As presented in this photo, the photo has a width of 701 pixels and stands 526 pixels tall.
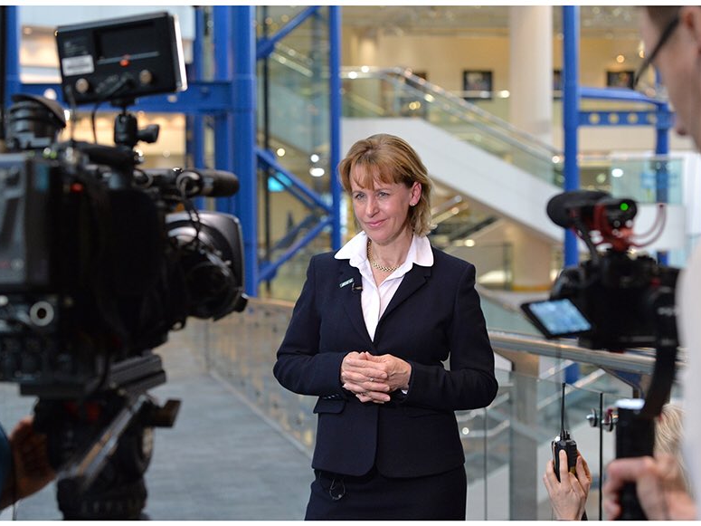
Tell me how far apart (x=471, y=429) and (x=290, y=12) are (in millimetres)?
13916

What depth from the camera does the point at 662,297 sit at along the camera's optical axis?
1.23m

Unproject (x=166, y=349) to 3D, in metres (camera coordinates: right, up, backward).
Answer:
(-0.28, -0.13, -1.61)

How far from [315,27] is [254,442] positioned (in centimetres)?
992

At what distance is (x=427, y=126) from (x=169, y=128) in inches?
153

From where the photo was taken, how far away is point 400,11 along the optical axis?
23.7m

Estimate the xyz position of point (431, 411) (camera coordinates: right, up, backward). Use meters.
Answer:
(0.19, -0.34, -2.48)

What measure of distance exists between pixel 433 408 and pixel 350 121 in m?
13.1

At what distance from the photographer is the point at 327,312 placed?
2562mm

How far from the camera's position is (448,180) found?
53.0 feet

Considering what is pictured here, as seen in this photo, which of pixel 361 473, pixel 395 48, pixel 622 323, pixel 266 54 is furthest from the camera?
pixel 395 48

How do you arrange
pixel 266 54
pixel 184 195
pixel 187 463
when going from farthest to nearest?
1. pixel 266 54
2. pixel 187 463
3. pixel 184 195

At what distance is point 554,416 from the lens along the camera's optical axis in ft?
13.1

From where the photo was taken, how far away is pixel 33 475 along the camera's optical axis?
1471 mm

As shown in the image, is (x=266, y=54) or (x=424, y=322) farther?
(x=266, y=54)

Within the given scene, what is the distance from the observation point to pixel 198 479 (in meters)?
3.28

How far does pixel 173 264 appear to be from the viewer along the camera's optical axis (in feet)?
4.68

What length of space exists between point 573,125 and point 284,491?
943 centimetres

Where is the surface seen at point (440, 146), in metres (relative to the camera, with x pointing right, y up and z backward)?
(1.37, 1.78, -16.30)

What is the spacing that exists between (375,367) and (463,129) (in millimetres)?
14406

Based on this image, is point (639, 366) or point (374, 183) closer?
point (374, 183)

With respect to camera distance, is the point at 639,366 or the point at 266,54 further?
the point at 266,54

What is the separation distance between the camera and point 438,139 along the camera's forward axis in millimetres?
16282
